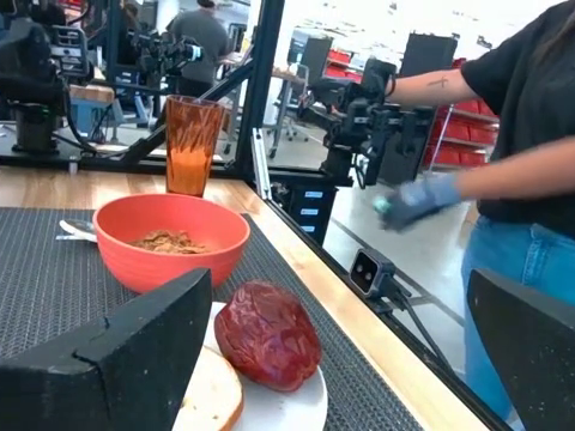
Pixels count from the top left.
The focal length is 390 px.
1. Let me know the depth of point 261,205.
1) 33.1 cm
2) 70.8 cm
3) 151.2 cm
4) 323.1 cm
2
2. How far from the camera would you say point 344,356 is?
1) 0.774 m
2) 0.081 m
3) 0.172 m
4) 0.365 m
4
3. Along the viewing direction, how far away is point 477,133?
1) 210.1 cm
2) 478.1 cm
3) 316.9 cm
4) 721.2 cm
2
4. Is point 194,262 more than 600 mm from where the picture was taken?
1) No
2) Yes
1
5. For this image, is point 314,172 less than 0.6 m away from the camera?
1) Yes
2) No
2
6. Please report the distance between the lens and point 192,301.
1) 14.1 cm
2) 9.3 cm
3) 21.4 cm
2
